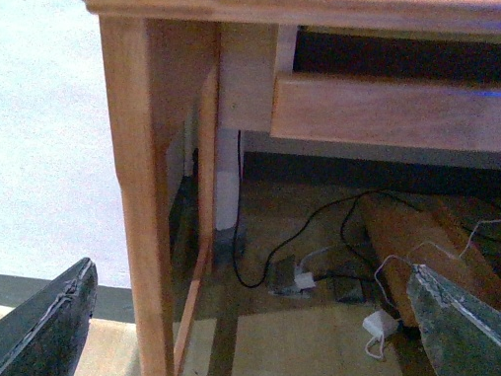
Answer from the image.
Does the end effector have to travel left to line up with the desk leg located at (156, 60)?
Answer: Yes.
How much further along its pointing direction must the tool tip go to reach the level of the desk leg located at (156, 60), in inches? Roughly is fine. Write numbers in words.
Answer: Ten inches.
